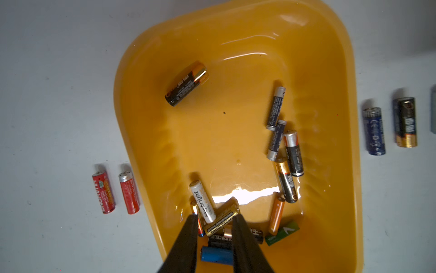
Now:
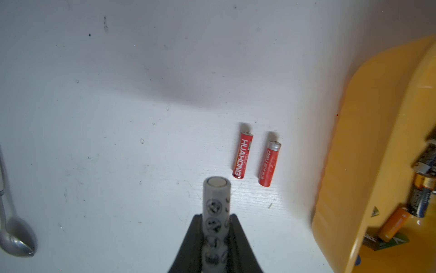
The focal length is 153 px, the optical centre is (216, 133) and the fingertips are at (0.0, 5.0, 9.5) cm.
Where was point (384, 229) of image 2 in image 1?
[270, 223]
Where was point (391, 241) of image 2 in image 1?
[280, 232]
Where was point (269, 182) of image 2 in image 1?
[132, 209]
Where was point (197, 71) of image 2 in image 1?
[42, 135]
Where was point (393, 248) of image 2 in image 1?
[285, 239]
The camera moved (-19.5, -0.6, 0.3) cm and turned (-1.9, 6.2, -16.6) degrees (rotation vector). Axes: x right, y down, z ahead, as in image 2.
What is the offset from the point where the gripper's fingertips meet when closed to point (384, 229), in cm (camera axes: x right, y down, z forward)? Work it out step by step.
Same point in image 1: (270, 223)
Lens distortion: small
With the camera's turn undone = (270, 223) rotated by (1.9, -6.2, 16.6) degrees = (226, 223)
Parallax in x = 226 - 384 = -158 px
Pixels from centre = 226 - 216 = 10 px
Depth = (focal length × move right - pixels from centre × move ahead) / parallax = (153 × (-19.5) - 10 × 0.3) / (-158) = (-2983.5 - 3) / (-158) = -2986.5 / (-158) = 18.9 cm
Right of the camera ≈ 20.9 cm
Down from the camera ≈ 11.1 cm
Offset = (right, down, depth) - fingertips = (20.9, 11.1, 18.9) - (0.0, 5.0, 9.5) = (20.9, 6.1, 9.4) cm
Would closing now pinch that exact spot? no
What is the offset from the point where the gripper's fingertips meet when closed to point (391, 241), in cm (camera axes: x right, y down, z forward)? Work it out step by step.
Same point in image 1: (280, 232)
Lens distortion: small
With the camera's turn undone = (280, 232) rotated by (1.9, -6.2, 16.6) degrees = (232, 233)
Parallax in x = 232 - 391 = -159 px
Pixels from centre = 232 - 216 = 16 px
Depth = (focal length × move right - pixels from centre × move ahead) / parallax = (153 × (-19.5) - 16 × 0.3) / (-159) = (-2983.5 - 4.8) / (-159) = -2988.3 / (-159) = 18.8 cm
Right of the camera ≈ 21.7 cm
Down from the camera ≈ 12.4 cm
Offset = (right, down, depth) - fingertips = (21.7, 12.4, 18.8) - (0.0, 5.0, 9.5) = (21.7, 7.4, 9.3) cm
Would closing now pinch that exact spot? no
